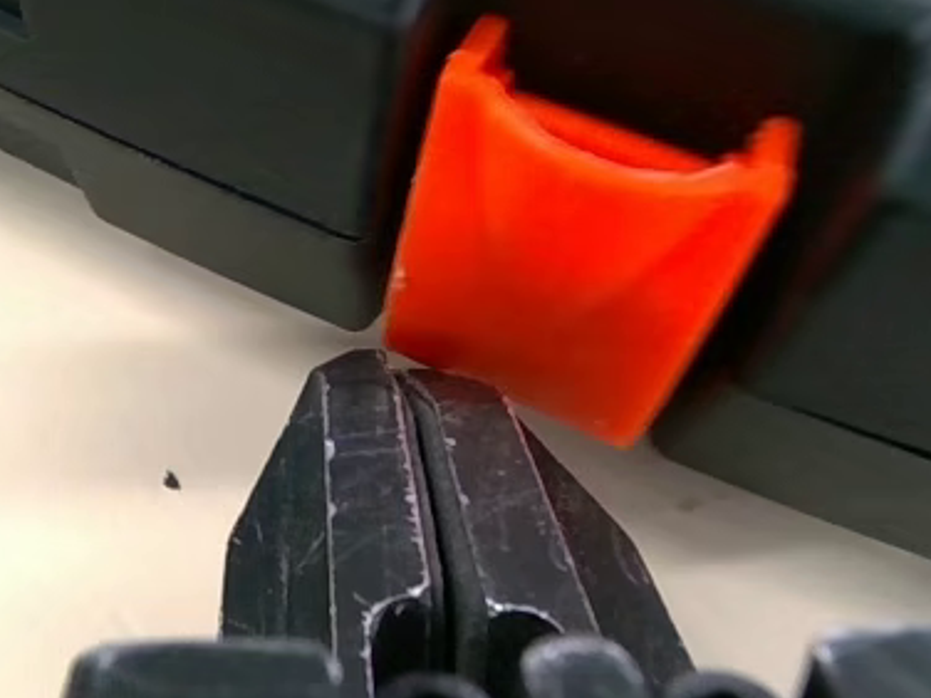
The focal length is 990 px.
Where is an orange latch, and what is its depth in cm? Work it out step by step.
Pixel: (575, 253)
Endpoints: (413, 181), (731, 292)
Size in the image = √((731 − 413)² + (292 − 181)²) = 337 px
True size ≈ 2.5 cm
Depth = focal length × true size ÷ size in the image = 990 × 2.5 ÷ 337 = 7.3 cm
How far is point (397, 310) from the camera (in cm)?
8.9
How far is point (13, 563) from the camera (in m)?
0.106
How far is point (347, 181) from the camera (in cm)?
8.2
